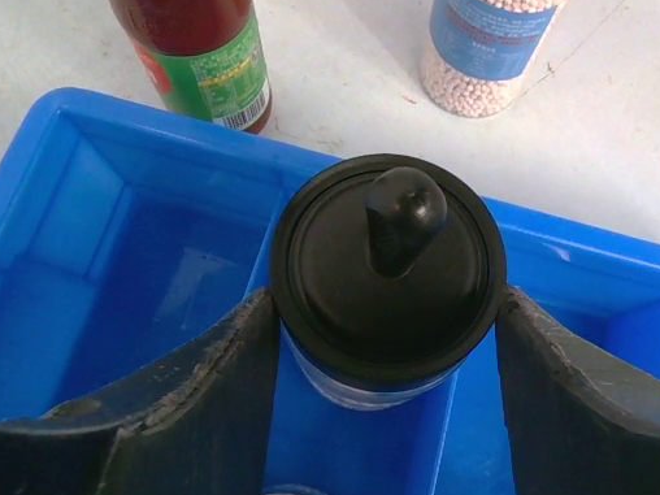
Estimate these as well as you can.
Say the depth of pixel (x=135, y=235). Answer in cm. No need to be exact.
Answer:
approx. 28cm
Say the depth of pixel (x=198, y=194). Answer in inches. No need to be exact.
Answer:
approx. 10in
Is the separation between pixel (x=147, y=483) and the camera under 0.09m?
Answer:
yes
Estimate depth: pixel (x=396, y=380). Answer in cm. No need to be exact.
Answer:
approx. 13cm
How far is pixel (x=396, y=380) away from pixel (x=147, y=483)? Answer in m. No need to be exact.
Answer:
approx. 0.07m
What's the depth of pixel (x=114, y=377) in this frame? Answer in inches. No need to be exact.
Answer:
approx. 10in
